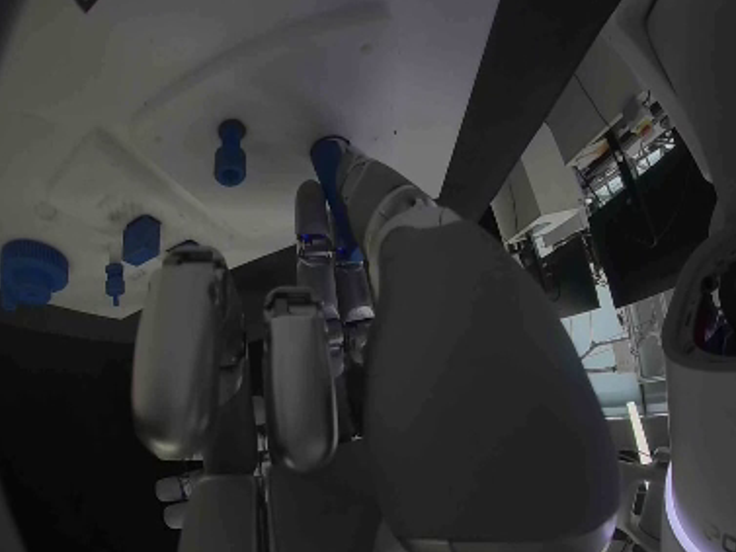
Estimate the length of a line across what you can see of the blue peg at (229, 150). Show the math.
Physical size ≈ 2.3 cm
Edges: (229, 119), (229, 186)
Apparent size = 186 - 119 = 67 px
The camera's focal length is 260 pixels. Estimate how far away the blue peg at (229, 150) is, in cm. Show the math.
Depth = focal length * physical size / apparent size = 260 * 2.3 / 67 = 8.9 cm
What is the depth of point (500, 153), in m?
0.209
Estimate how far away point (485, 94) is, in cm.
14.0
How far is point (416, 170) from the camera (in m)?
0.188
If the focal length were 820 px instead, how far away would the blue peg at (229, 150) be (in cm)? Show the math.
Depth = focal length * physical size / apparent size = 820 * 2.3 / 67 = 28.1 cm
